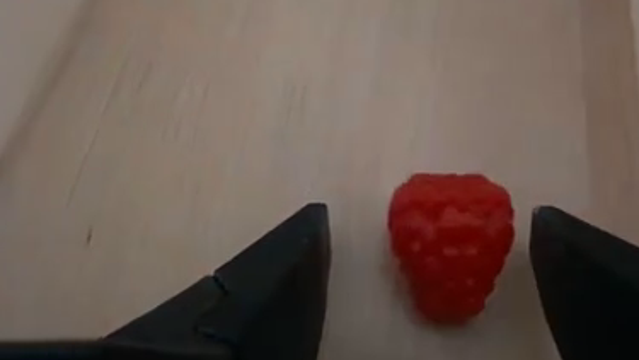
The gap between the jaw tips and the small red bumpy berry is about 1.1 cm.
